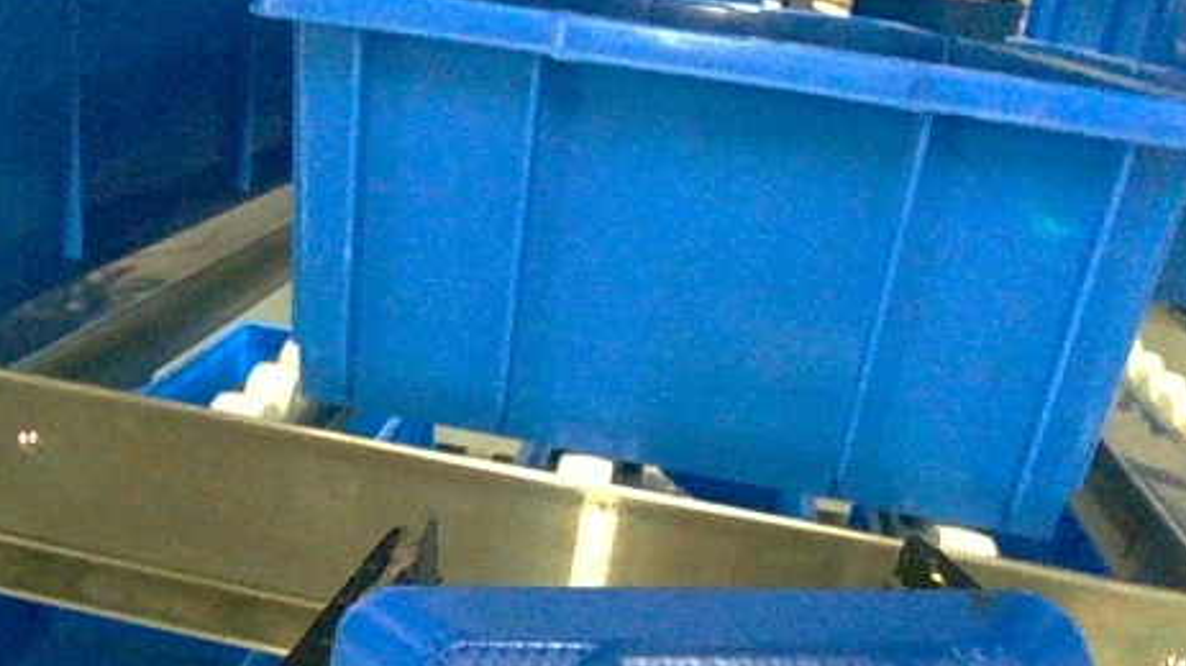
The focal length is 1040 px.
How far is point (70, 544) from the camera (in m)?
0.39
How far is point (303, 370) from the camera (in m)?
0.42
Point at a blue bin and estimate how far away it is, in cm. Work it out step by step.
Location: (849, 190)
Edge pixels: (297, 156), (1140, 314)
Span in pixels = √((1140 - 297)² + (314 - 156)²) = 858 px
Real span ≈ 30.8 cm
Distance = focal length · real span / span in pixels = 1040 · 30.8 / 858 = 37.3 cm
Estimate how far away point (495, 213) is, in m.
0.39
